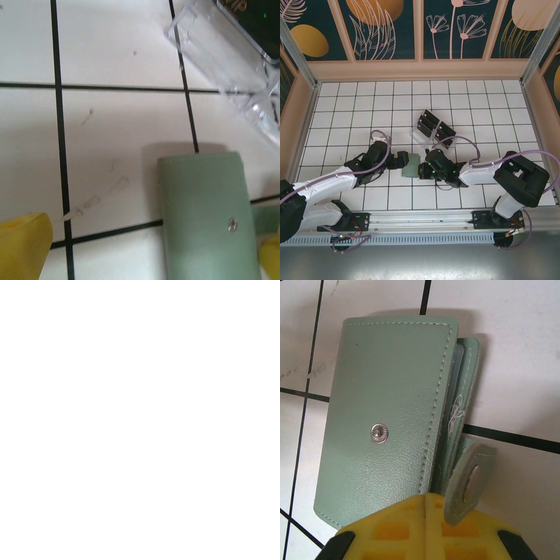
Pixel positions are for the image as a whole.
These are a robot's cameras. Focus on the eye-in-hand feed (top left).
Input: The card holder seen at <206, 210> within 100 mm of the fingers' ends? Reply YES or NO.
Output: YES
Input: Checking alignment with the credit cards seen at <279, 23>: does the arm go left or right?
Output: right
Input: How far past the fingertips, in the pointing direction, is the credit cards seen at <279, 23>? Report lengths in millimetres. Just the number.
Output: 136
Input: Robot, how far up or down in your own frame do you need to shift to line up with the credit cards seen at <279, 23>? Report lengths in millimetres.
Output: 75 up
